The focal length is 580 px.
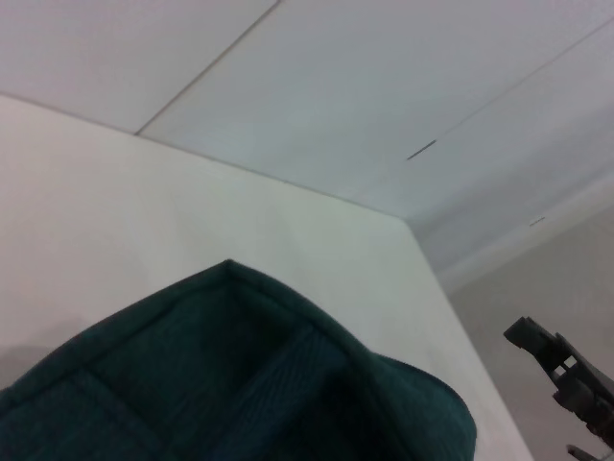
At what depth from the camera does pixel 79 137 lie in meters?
0.440

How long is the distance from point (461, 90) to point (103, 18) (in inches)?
15.67

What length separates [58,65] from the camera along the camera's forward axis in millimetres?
396

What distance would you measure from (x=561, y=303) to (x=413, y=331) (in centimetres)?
88.0

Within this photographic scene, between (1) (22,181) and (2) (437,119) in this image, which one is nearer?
(1) (22,181)

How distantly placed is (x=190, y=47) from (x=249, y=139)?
153 mm

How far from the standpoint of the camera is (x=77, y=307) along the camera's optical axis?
1.176 ft

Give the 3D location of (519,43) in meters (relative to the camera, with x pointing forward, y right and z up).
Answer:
(0.592, 0.219, 0.190)

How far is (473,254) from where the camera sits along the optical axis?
1355mm

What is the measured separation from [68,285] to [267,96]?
0.800 feet

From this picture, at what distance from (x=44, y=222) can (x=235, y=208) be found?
219 millimetres

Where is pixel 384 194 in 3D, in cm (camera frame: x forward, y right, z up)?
(83.4, 11.9, 5.5)

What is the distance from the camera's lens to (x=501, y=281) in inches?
60.87

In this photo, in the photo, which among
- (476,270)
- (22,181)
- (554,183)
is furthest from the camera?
(476,270)

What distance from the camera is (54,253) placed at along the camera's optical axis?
36.6 centimetres

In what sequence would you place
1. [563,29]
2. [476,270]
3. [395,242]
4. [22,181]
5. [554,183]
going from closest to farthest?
[22,181]
[563,29]
[395,242]
[554,183]
[476,270]

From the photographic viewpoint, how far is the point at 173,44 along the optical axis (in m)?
0.417

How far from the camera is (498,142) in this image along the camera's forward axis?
2.670ft

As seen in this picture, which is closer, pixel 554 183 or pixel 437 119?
pixel 437 119

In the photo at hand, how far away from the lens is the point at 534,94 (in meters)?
0.714

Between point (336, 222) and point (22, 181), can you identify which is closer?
point (22, 181)

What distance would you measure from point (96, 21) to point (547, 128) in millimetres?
659

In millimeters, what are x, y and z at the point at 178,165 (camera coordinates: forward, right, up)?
(528, -110, 61)
